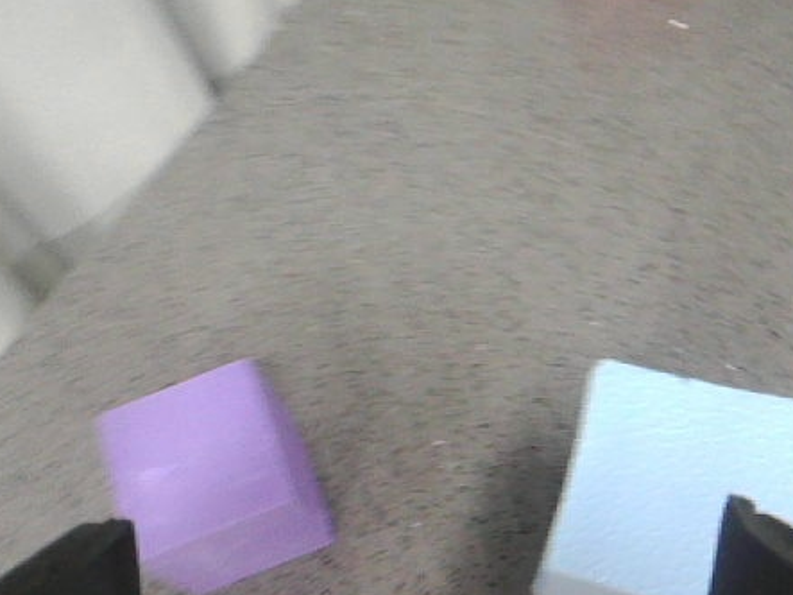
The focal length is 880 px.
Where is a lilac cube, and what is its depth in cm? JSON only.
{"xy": [215, 486], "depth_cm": 29.8}
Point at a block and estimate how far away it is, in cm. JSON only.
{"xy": [670, 445], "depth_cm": 21.9}
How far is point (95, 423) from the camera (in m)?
0.383
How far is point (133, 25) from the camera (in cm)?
39.0
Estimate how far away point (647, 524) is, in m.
0.212
